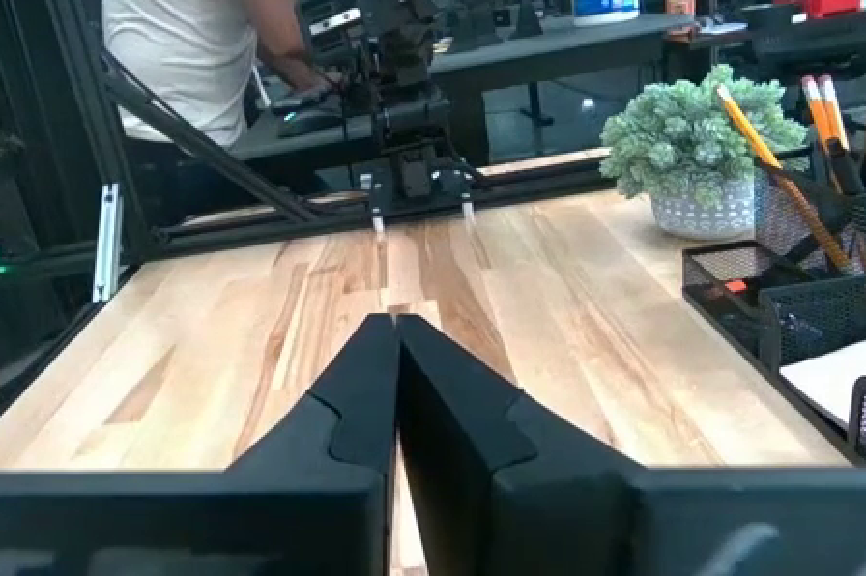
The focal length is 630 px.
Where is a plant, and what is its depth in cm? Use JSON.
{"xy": [681, 151], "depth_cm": 50.2}
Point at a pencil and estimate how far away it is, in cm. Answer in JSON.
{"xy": [745, 128], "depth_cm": 46.0}
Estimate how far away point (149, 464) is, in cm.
40.1
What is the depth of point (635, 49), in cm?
99.7
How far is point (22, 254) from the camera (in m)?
0.865
